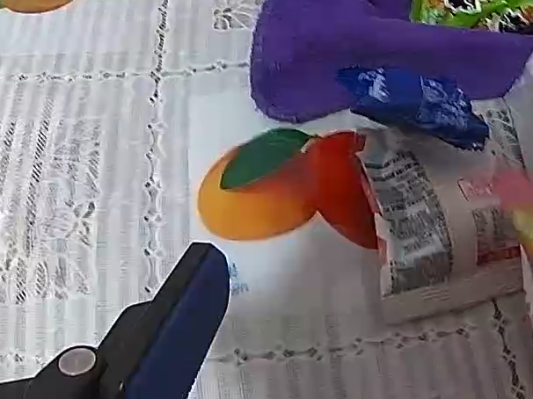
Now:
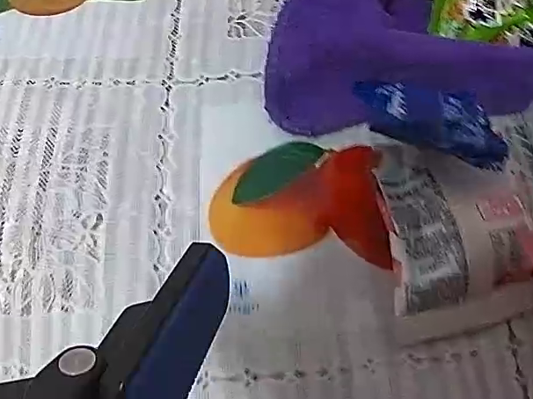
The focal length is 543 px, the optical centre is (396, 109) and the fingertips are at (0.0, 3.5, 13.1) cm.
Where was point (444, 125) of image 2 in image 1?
[425, 107]
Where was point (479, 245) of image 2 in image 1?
[463, 224]
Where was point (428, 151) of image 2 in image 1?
[411, 134]
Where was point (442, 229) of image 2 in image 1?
[426, 210]
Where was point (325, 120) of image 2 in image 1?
[309, 108]
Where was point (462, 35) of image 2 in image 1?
[442, 22]
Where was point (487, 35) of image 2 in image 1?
[468, 22]
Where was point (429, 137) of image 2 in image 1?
[411, 119]
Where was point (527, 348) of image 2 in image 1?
[514, 327]
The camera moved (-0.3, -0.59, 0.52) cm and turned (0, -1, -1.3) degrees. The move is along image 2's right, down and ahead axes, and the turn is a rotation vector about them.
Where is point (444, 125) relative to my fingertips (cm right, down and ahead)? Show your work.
Match in image 1: (425, 107)
Lens distortion: small
Without the rotation = (425, 107) rotated by (0, 1, 1.3) degrees = (435, 108)
Disparity in y = 108 − 125 = -17 px
Pixels from centre = 108 − 109 = -1 px
Depth = (focal length × move down − pixels from centre × move ahead) ÷ disparity = (543 × (-0.59) − (-1) × 0.52) ÷ (-17) = (-320.37 − (-0.52)) ÷ (-17) = -319.85 ÷ (-17) = 18.8 cm
Right of the camera = (x − centre x) × depth ÷ focal length = (444 − 396) × 18.8 ÷ 543 = 1.7 cm
Down from the camera = (y − centre y) × depth ÷ focal length = (125 − 109) × 18.8 ÷ 543 = 0.6 cm
Offset = (right, down, depth) − fingertips = (1.7, 0.6, 18.8) − (0.0, 3.5, 13.1) = (1.7, -2.9, 5.7) cm
Is that point where the fingertips would close? no
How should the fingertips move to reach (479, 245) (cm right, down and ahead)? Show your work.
Match in image 1: (463, 224)
Lens distortion: too large to triangulate
Depth ≈ 18.4 cm
Right of the camera = (x − centre x) × depth ÷ focal length = (479 − 396) × 18.4 ÷ 543 = 2.8 cm
Down from the camera = (y − centre y) × depth ÷ focal length = (245 − 109) × 18.4 ÷ 543 = 4.6 cm
Offset = (right, down, depth) − fingertips = (2.8, 4.6, 18.4) − (0.0, 3.5, 13.1) = (2.8, 1.1, 5.3) cm
Is that point where the fingertips would close? no
